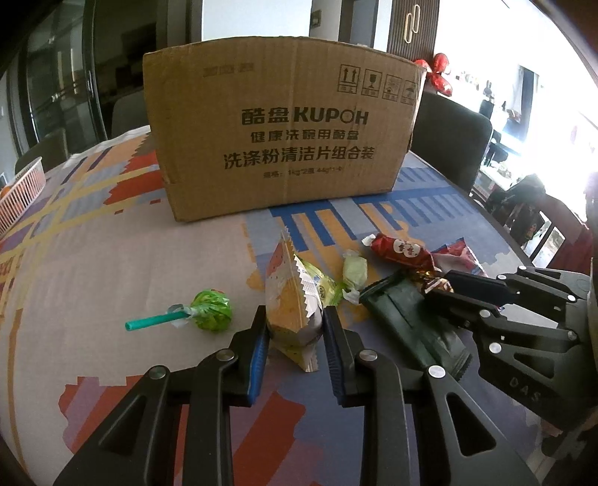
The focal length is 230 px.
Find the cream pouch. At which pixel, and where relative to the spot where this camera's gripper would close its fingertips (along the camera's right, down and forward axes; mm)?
(290, 299), offset (-2, -15, -32)

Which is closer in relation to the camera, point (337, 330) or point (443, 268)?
point (337, 330)

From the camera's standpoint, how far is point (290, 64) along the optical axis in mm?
115

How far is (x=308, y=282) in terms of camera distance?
0.339ft

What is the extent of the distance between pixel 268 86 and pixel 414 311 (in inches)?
7.04

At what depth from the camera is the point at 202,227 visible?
0.191 metres

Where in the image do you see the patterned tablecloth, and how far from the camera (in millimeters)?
[112,262], 158 millimeters

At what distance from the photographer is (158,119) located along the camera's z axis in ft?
0.377

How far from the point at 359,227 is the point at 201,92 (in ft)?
0.555

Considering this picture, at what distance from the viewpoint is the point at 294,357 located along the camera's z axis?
4.41 inches

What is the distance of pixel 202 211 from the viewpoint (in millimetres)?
185

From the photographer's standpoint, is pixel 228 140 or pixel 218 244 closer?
pixel 228 140

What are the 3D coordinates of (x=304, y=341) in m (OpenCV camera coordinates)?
(0.004, 0.041, 0.103)

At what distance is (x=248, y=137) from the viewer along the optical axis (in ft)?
0.492

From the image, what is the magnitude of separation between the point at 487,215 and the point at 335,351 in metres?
0.317

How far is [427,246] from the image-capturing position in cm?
19.2

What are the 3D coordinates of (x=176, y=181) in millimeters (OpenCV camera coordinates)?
(-93, -57, 155)

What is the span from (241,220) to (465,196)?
1.036 ft

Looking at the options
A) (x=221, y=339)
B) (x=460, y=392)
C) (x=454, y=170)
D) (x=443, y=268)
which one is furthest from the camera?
(x=454, y=170)

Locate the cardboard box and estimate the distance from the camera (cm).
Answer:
(284, 135), 15.7 cm
